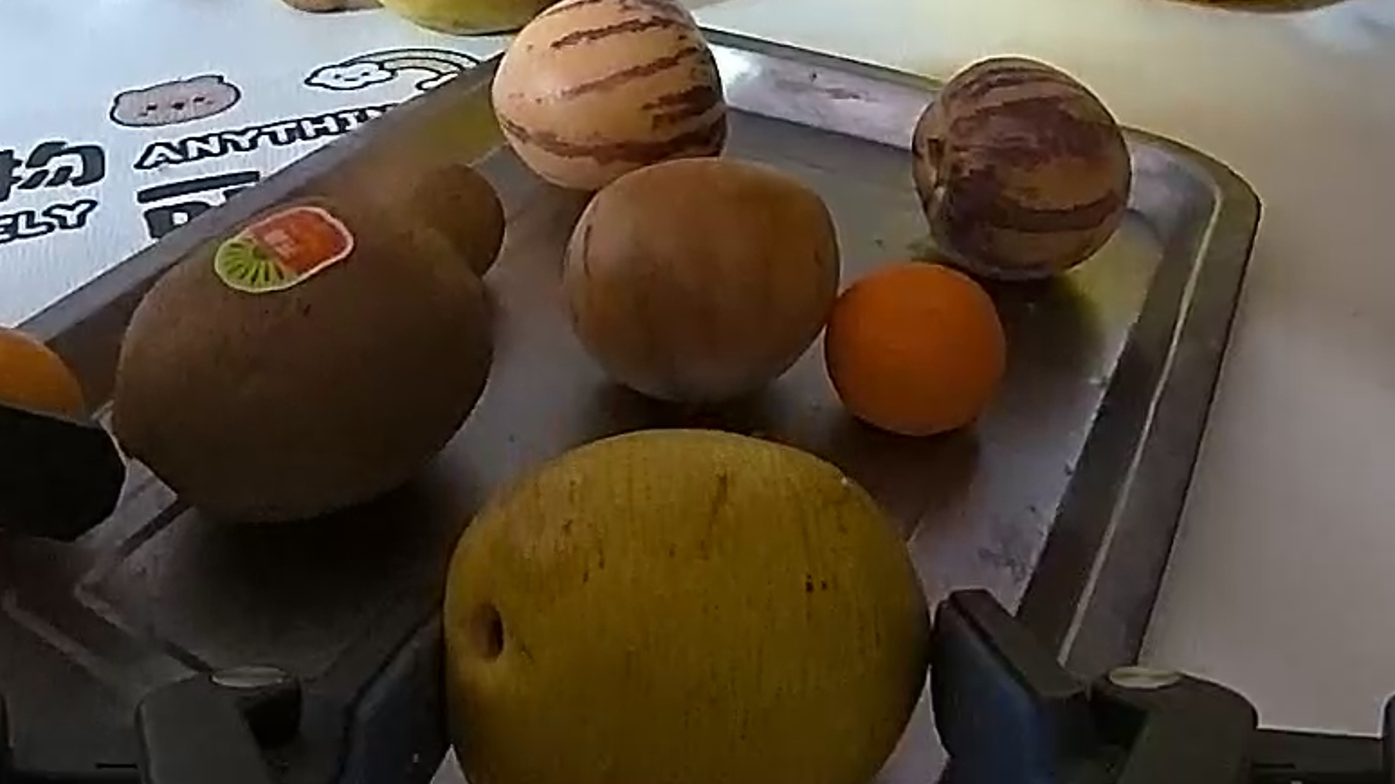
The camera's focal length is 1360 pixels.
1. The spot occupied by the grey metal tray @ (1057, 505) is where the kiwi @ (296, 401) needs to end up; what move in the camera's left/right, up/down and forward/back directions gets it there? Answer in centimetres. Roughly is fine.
12 centimetres to the right; 2 centimetres down; 4 centimetres forward
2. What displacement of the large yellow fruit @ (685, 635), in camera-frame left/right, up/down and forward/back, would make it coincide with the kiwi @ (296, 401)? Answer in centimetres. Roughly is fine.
6 centimetres to the left; 2 centimetres up; 7 centimetres forward
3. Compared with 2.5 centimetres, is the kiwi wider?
Yes
